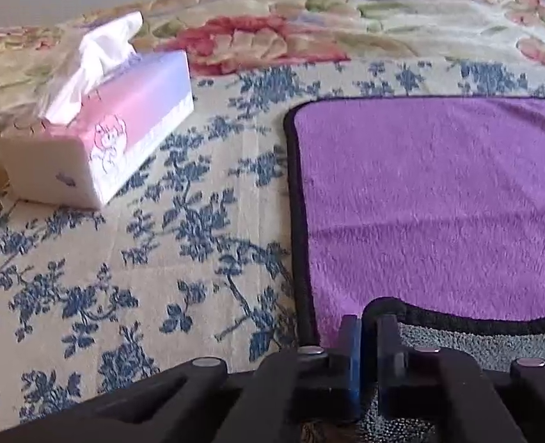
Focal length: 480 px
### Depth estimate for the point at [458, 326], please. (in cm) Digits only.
18.7

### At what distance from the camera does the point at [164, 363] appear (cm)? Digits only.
20.4

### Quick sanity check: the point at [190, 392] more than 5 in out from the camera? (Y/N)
N

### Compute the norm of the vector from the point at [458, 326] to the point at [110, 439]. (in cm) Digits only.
15.9

